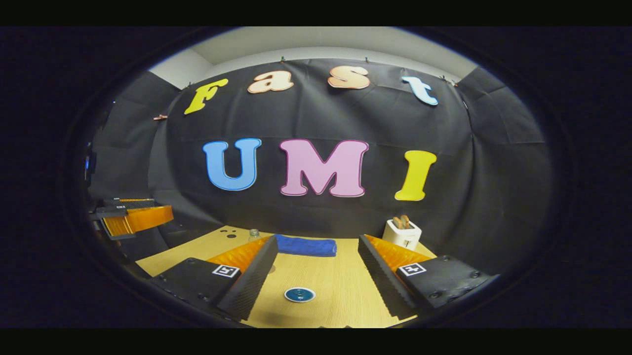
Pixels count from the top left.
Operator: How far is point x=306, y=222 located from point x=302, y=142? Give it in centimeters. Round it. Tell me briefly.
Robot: ~43 centimeters
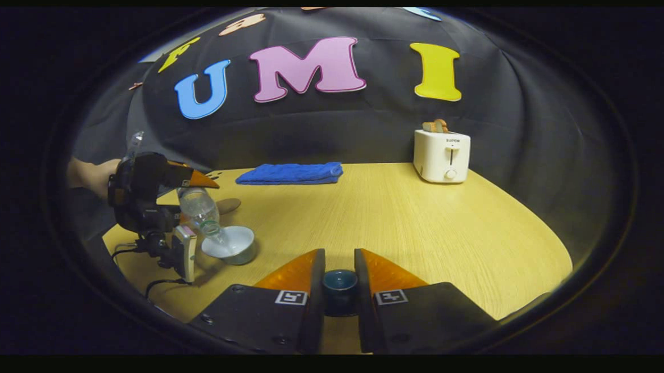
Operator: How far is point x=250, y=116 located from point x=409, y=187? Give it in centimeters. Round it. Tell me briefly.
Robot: ~62 centimeters
